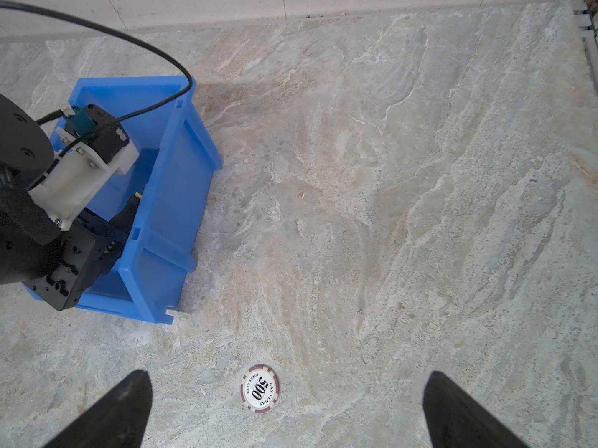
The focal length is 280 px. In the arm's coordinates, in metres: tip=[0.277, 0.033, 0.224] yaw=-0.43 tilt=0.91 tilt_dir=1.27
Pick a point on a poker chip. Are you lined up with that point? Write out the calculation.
Poker chip: at (260, 380)
Where the gripper would land if lowered straight down: (323, 363)
Error right in the picture: about -0.064 m
Error up in the picture: about -0.016 m
Picture right, in the arm's axes = (cos(yaw), sin(yaw)) = (cos(-0.43), sin(-0.43)) = (0.909, -0.417)
Picture up, in the arm's axes = (-sin(yaw), cos(yaw)) = (0.417, 0.909)
Move = error right * picture right + error up * picture up = -0.064 * (0.909, -0.417) + (-0.016) * (0.417, 0.909) = (-0.065, 0.012) m
Goal = tip + move = (0.277, 0.033) + (-0.065, 0.012) = (0.212, 0.045) m
Distance to move = sqrt((-0.065)^2 + 0.012^2) = 0.066 m
Lined up (within 0.02 m)? 0.066 >= 0.02, so no
